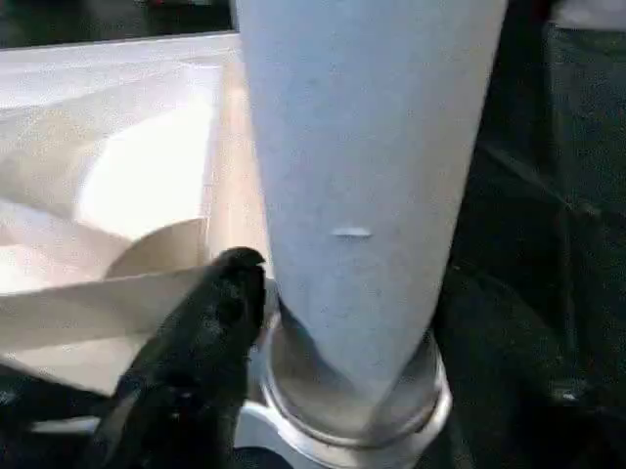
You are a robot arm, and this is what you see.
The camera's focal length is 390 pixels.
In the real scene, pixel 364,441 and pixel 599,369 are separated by 178 mm, point to point.
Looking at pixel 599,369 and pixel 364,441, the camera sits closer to pixel 364,441.
